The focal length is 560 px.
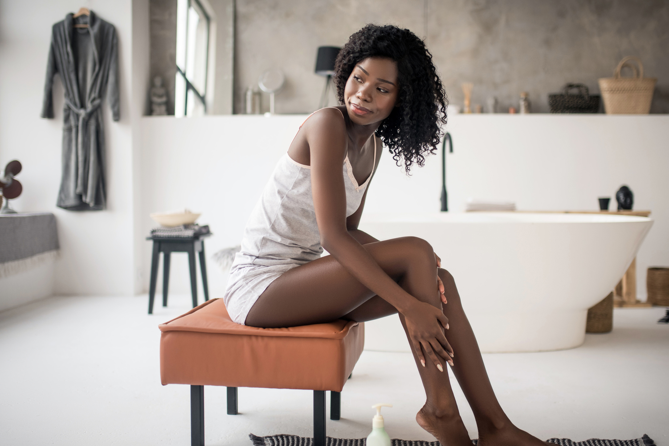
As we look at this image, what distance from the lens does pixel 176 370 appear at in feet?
4.74

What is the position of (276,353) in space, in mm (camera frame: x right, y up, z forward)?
(-144, -327, 1408)

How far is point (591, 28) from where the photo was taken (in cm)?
432

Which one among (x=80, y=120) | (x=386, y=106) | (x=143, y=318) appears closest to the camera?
(x=386, y=106)

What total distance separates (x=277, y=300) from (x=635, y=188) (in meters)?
3.61

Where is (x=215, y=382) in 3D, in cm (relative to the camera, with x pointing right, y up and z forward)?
(-31, -41, 144)

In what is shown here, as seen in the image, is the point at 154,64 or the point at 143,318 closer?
the point at 143,318

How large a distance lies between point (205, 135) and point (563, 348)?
2.92 metres

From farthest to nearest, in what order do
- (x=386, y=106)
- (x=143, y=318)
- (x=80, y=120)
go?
(x=80, y=120) > (x=143, y=318) > (x=386, y=106)

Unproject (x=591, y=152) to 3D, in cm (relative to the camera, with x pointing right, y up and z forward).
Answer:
(189, 51, 410)

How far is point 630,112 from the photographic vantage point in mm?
4064

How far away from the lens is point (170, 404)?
6.28 feet

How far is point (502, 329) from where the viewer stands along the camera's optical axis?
2.58m

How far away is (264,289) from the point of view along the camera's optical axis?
4.74ft

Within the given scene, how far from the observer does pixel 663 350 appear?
8.59 ft

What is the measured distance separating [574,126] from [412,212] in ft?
4.66

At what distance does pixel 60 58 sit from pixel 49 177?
829mm

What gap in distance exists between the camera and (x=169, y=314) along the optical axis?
136 inches

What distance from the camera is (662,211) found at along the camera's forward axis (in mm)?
4114

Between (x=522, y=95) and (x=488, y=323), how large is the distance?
90.8 inches

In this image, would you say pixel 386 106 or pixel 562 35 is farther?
pixel 562 35

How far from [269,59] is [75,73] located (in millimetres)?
1418

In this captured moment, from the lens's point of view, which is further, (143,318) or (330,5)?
(330,5)
